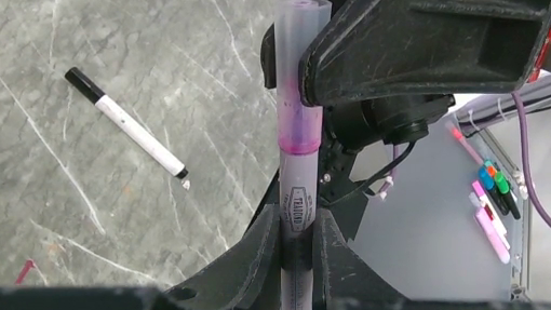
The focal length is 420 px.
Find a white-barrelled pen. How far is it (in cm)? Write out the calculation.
Location: (76, 77)
Endpoints: (68, 70), (185, 176)
Size in the image = √((185 - 68)² + (176 - 70)²) = 158 px
Physical size ≈ 12.3 cm
Distance = focal length × physical size / size in the image = 420 × 12.3 / 158 = 32.7 cm
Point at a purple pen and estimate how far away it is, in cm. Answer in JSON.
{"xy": [301, 18], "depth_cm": 9.7}
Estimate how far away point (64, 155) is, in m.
0.316
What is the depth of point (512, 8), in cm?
12.2
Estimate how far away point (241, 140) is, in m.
0.434
